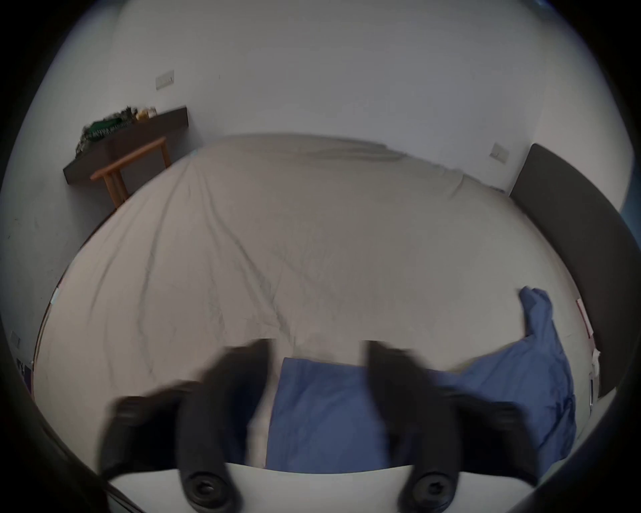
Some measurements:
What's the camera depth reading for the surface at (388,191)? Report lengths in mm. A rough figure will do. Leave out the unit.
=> 493
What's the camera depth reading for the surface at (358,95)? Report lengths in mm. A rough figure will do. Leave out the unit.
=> 705
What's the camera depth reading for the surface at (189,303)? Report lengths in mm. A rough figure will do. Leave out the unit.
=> 217
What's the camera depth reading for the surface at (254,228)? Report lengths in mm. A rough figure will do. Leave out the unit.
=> 333
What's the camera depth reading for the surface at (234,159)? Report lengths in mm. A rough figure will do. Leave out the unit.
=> 577
